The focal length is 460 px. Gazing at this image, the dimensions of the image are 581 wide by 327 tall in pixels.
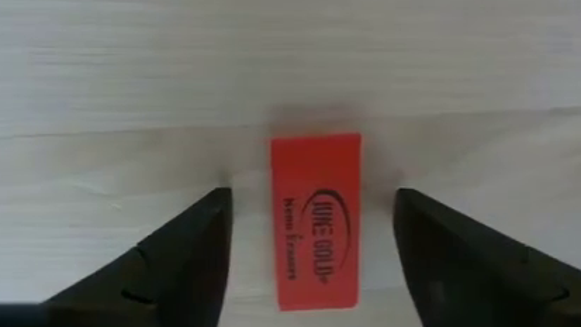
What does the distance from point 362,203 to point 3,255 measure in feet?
0.285

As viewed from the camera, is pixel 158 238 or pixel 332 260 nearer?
pixel 158 238

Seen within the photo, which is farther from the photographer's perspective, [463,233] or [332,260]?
[332,260]

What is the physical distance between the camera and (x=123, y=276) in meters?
0.064

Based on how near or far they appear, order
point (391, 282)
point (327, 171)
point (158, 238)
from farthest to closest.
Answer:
point (391, 282) > point (327, 171) > point (158, 238)

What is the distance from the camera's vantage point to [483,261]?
0.072m

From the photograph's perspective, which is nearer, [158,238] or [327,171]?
[158,238]

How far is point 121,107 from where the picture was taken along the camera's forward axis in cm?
9.5

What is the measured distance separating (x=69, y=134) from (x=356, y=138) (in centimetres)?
6.3

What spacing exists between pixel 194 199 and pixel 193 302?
0.032 meters

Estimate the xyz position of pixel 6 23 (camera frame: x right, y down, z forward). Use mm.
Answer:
(-57, -28, 86)

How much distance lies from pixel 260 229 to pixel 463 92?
0.056m

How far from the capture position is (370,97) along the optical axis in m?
0.100

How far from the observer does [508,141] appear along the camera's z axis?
0.107 m

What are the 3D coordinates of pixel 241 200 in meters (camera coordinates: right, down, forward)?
(-0.012, 0.009, 0.107)

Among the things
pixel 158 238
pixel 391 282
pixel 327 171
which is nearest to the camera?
pixel 158 238

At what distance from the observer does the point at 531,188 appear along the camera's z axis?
11.3cm

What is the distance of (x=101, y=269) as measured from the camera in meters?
0.066

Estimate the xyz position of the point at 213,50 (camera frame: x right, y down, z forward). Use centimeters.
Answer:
(-1.6, -2.3, 9.2)

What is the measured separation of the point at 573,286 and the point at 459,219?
0.084 feet

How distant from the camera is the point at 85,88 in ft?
0.305

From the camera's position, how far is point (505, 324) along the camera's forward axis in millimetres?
64
